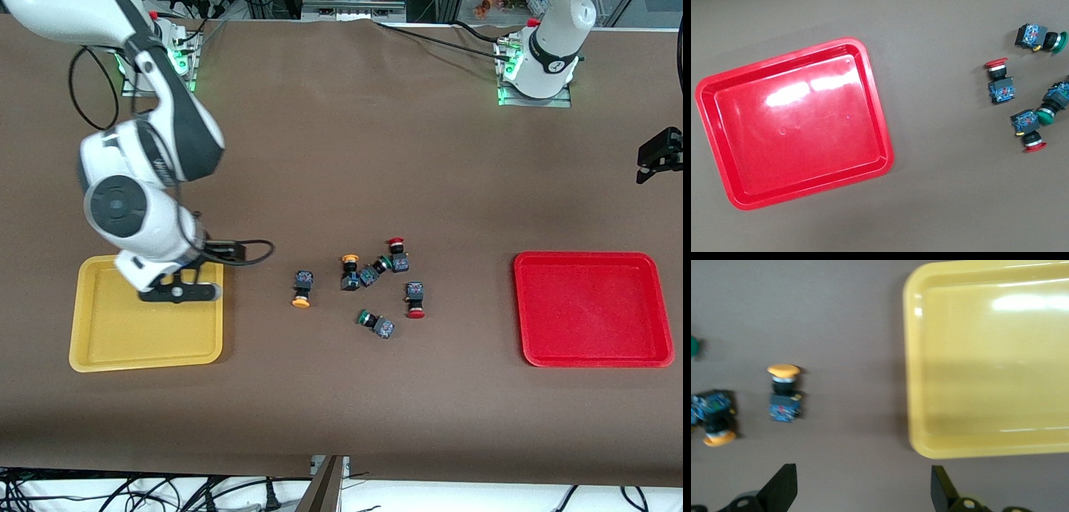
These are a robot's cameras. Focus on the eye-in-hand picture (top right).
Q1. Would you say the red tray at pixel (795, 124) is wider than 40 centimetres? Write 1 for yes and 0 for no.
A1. 0

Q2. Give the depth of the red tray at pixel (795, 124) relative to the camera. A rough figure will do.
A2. 58 centimetres

